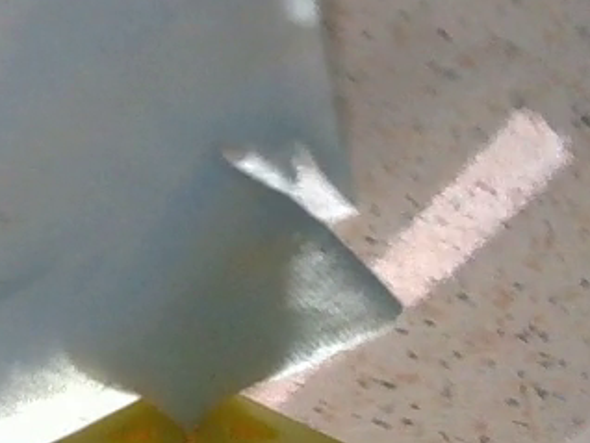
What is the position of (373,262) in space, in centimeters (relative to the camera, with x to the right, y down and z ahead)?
(1.8, 0.9, 18.0)

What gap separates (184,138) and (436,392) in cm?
9.1

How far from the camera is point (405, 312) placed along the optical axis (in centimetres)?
18.5

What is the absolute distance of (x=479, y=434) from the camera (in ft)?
0.654

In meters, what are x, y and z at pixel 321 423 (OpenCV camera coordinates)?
(0.006, 0.053, 0.199)

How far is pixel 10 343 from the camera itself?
18.7 centimetres

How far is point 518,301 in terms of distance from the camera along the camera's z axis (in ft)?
0.604

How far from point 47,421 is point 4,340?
25mm

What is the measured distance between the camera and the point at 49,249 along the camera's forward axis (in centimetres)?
18.0

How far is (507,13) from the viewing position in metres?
0.157

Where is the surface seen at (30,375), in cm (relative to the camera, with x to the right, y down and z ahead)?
(-7.0, 4.1, 18.8)

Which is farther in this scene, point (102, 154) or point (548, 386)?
point (548, 386)

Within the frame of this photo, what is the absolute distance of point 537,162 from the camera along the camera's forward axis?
0.170 m

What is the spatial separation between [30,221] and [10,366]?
0.041 metres

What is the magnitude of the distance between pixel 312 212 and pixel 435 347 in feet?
0.155

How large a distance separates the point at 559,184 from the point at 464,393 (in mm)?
59

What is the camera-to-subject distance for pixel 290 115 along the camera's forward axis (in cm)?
16.6

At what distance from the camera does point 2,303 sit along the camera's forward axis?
7.30 inches

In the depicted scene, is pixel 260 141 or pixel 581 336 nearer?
pixel 260 141

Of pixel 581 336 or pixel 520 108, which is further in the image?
pixel 581 336
